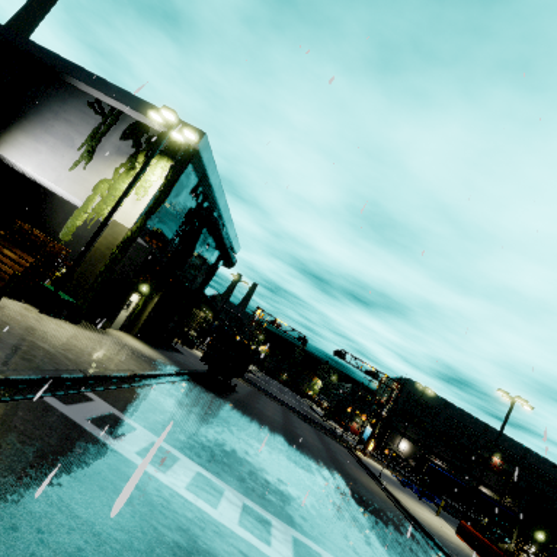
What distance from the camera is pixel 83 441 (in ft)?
31.9

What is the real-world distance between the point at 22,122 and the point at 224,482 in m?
20.2

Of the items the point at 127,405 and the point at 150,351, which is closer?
the point at 127,405

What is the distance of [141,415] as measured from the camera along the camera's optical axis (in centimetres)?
1440

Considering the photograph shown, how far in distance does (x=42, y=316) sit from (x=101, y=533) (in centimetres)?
1339

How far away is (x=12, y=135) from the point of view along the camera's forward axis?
73.8 ft

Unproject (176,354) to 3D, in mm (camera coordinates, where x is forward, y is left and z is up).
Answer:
(36545, 8068, -5747)

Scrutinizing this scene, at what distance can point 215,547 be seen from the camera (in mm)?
8875

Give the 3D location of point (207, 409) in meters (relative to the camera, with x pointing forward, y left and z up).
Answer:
(22.53, 3.47, -6.10)

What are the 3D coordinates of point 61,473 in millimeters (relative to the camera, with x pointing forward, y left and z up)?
(7881, 3629, -3200)

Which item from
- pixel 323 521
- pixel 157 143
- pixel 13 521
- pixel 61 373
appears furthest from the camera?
pixel 157 143

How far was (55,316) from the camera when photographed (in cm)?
1940

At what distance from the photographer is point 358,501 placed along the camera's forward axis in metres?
23.6

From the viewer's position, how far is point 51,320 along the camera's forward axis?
60.7 ft

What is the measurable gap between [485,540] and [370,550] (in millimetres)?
17236

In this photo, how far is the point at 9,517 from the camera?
5982 millimetres

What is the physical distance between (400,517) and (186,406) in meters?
14.7

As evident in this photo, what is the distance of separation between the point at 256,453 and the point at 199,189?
15757mm

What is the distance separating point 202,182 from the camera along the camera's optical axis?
26.9 meters

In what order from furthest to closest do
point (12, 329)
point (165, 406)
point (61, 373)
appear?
point (165, 406) > point (12, 329) > point (61, 373)

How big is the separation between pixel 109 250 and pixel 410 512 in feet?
75.1

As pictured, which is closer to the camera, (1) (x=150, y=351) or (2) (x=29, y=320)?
(2) (x=29, y=320)

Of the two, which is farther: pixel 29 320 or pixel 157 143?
pixel 157 143
